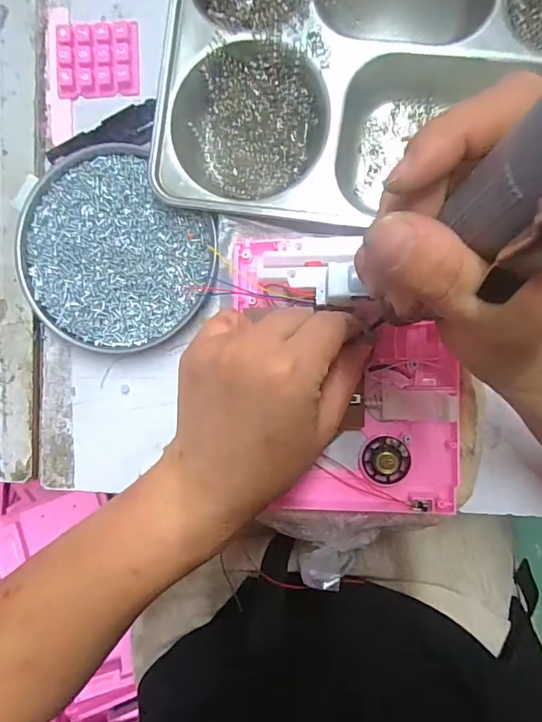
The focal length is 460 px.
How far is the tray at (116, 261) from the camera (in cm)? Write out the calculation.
Opposite edges: (116, 143), (116, 354)
Actual size ~ 14.4 cm
Apparent size = 354 - 143 = 211 px
Distance = focal length * actual size / apparent size = 460 * 14.4 / 211 = 31.4 cm
